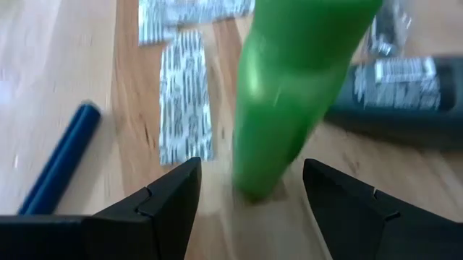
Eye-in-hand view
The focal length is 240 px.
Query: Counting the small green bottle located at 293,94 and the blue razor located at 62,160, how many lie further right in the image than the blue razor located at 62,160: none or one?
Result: One.
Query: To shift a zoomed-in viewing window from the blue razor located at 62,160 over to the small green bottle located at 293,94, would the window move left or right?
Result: Right.
